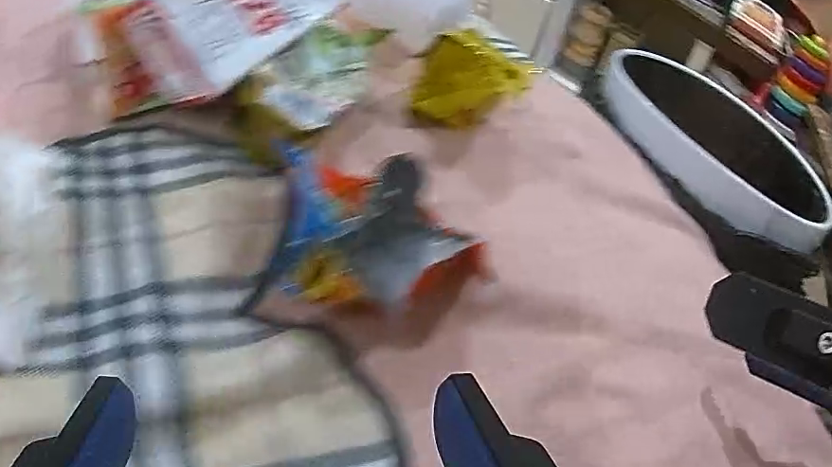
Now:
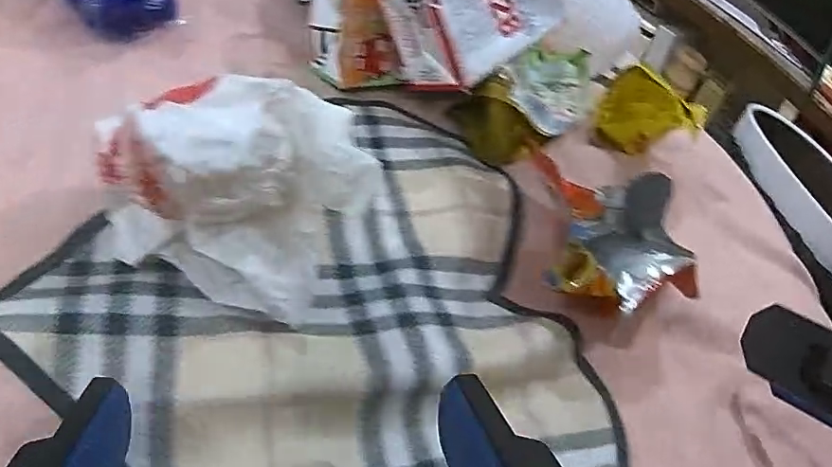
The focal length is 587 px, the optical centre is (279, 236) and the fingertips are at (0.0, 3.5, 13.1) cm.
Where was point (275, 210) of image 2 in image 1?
out of view
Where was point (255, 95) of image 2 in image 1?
out of view
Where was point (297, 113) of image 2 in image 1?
out of view
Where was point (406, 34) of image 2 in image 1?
[152, 55]
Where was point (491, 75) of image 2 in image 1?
[243, 79]
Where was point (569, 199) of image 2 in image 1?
[341, 194]
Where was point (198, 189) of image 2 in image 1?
out of view
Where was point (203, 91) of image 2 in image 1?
out of view
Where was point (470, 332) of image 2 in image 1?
[203, 355]
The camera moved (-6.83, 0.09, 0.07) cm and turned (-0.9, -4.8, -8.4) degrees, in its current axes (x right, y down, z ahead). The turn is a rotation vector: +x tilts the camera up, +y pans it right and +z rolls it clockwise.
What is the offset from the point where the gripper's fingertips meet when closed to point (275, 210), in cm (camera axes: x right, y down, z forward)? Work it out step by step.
Match in image 1: out of view, so can't triangulate
Depth by eye: about 14.9 cm
Right of the camera = (x - centre x) * depth / focal length = (275 - 279) * 14.9 / 587 = -0.1 cm
Down from the camera = (y - centre y) * depth / focal length = (210 - 236) * 14.9 / 587 = -0.7 cm
From the fingertips = (right, down, depth) - fingertips = (-0.1, -0.7, 14.9) - (0.0, 3.5, 13.1) = (-0.1, -4.2, 1.8) cm
Between the fingers? no
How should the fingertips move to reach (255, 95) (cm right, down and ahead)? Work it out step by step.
Match in image 1: out of view, so can't triangulate
Depth by eye: about 13.7 cm
Right of the camera = (x - centre x) * depth / focal length = (255 - 279) * 13.7 / 587 = -0.6 cm
Down from the camera = (y - centre y) * depth / focal length = (95 - 236) * 13.7 / 587 = -3.3 cm
From the fingertips = (right, down, depth) - fingertips = (-0.6, -3.3, 13.7) - (0.0, 3.5, 13.1) = (-0.6, -6.8, 0.6) cm
Between the fingers? no
